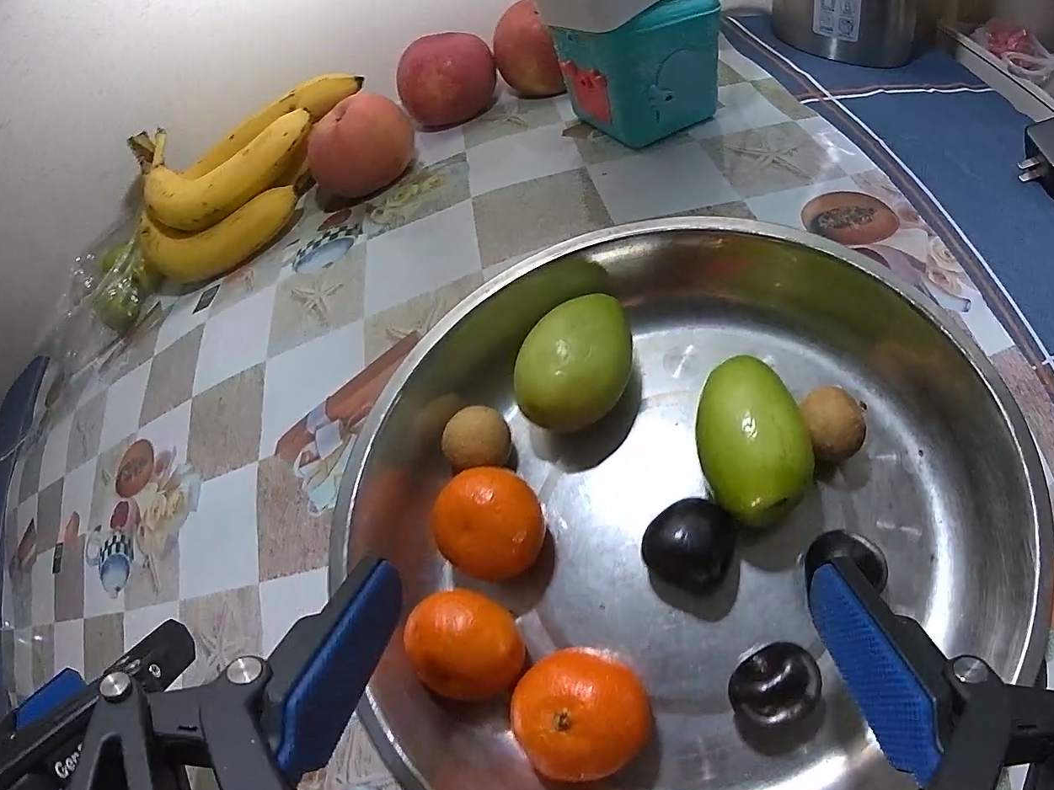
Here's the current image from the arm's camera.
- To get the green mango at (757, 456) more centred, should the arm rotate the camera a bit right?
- Yes
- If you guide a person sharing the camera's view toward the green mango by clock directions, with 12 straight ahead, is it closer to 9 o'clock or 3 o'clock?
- 3 o'clock
